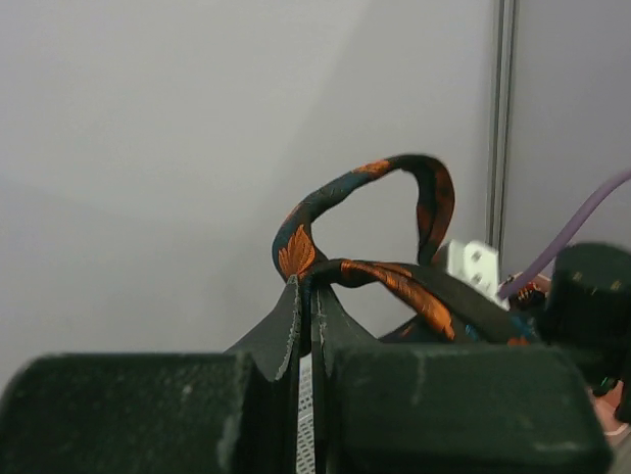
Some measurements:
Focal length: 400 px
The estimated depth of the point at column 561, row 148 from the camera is 0.712 meters.
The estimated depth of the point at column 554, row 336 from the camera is 0.303 meters.
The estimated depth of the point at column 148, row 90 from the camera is 0.421 meters.
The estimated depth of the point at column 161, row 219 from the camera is 0.477 meters.
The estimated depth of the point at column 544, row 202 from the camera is 0.789 meters.
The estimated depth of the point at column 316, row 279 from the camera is 0.140 meters.
